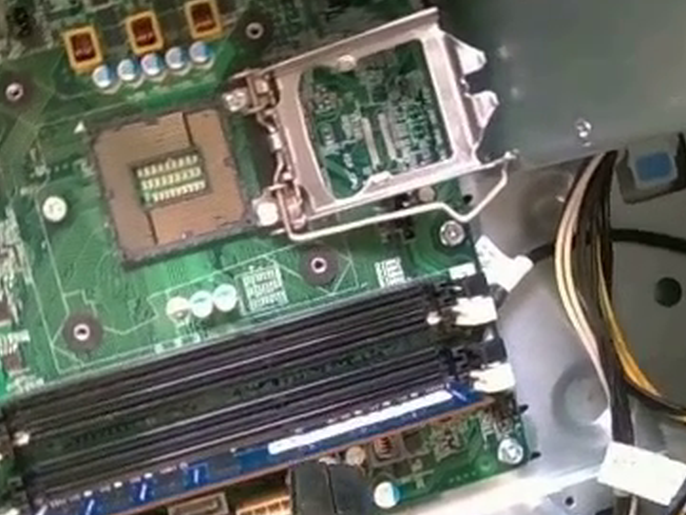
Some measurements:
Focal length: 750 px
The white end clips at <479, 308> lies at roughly 0.225 meters from the camera.
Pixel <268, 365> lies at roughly 0.227 meters from the camera.
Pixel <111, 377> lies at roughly 0.219 meters from the camera.
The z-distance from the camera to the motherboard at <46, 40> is 0.220 meters.
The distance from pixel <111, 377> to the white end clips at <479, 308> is 0.111 meters.
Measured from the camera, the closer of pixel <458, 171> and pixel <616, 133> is pixel <616, 133>.
